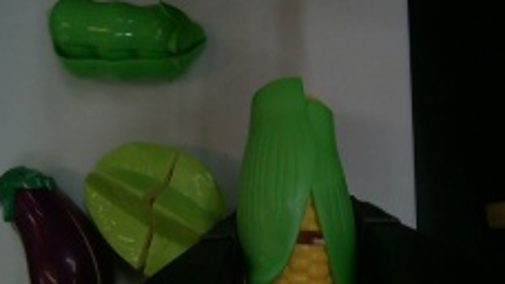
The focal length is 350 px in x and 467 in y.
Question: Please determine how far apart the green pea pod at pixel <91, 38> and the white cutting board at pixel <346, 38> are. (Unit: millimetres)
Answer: approx. 134 millimetres

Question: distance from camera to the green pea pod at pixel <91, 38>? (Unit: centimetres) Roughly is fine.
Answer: approx. 17 centimetres

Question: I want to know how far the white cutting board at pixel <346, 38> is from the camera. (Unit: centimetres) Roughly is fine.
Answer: approx. 20 centimetres

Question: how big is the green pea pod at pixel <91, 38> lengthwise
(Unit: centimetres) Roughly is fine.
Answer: approx. 7 centimetres

